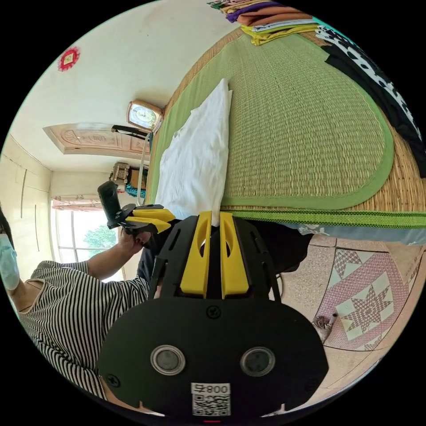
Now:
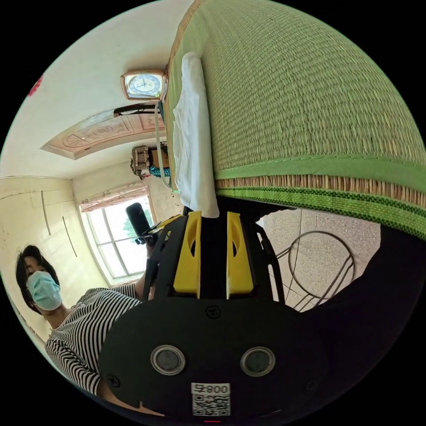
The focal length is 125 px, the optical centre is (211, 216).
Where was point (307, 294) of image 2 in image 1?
hidden
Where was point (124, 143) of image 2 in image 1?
[110, 156]
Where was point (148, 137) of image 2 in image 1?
[132, 157]
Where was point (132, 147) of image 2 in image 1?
[116, 161]
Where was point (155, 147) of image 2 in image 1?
[137, 168]
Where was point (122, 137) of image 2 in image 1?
[110, 150]
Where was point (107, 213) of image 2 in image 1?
[75, 218]
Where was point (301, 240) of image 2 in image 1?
hidden
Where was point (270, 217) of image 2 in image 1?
hidden
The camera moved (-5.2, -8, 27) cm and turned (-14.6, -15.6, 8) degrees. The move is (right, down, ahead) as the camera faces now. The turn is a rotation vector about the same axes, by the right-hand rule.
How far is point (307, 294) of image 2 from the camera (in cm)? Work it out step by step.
In image 1: hidden, so can't triangulate
Depth ≈ 71.3 cm
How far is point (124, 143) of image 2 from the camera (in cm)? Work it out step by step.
In image 1: (110, 156)
Lens distortion: too large to triangulate
Depth ≈ 194.1 cm
